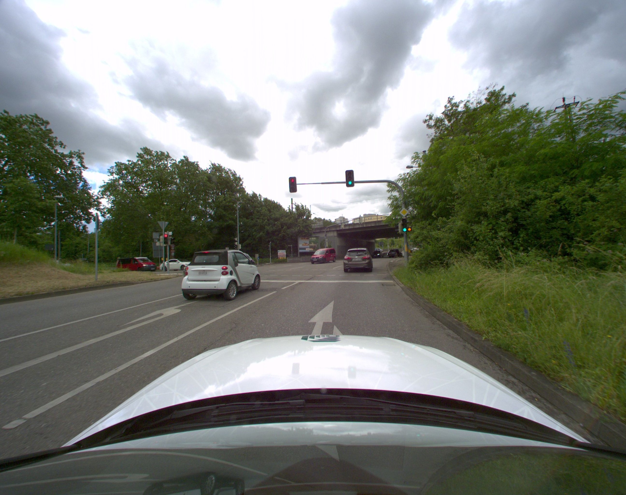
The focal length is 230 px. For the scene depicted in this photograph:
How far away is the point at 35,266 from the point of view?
1127 cm

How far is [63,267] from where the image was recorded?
1446 centimetres

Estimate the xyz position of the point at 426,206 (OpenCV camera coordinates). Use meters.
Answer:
(6.65, -2.42, 14.29)

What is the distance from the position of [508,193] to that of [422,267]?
3790 millimetres

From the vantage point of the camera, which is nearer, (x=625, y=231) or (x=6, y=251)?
(x=625, y=231)

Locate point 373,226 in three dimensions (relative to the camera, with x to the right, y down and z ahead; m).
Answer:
(9.82, -3.37, 41.29)

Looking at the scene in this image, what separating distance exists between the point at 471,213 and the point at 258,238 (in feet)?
119

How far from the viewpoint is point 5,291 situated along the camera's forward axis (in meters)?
7.83

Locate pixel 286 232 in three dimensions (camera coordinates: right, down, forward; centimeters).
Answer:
(-510, -227, 3906)

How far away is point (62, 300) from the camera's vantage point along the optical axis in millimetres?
7459

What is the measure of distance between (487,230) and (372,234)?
4495 centimetres

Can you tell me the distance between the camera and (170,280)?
12.7m

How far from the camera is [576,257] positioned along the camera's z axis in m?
5.92

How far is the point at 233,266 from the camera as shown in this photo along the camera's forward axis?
7.36 m

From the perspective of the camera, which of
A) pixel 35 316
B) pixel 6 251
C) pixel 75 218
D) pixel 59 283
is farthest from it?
pixel 75 218

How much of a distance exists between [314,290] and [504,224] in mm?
6753

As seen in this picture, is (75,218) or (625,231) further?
(75,218)

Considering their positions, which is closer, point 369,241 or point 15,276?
point 15,276

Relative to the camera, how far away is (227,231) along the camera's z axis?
44876 millimetres

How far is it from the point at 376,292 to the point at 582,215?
5.75 m

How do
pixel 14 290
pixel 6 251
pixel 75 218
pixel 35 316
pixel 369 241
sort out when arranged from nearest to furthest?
pixel 35 316, pixel 14 290, pixel 6 251, pixel 75 218, pixel 369 241

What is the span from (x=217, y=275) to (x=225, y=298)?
693mm

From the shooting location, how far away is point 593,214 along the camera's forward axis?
5371 mm
